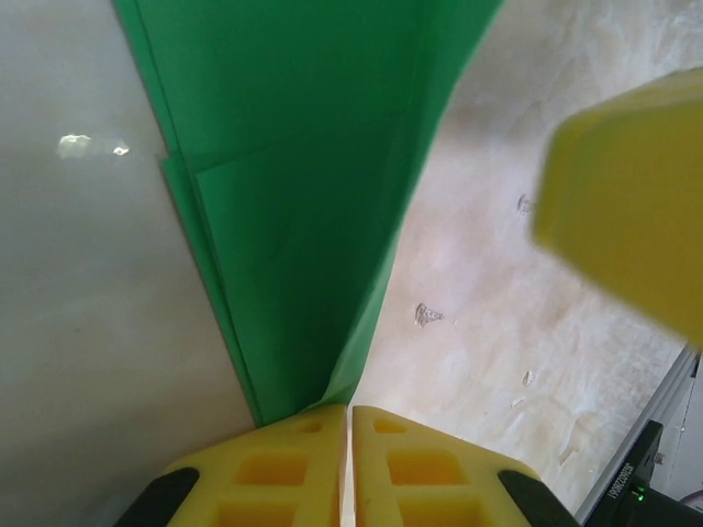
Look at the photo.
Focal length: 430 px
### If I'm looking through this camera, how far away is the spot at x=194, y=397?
7.1 cm

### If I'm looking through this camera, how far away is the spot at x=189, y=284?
6.6 cm

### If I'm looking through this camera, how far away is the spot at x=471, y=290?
12.3 cm

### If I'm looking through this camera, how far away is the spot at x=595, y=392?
24.2 cm

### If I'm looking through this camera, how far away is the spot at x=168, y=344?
6.6 cm

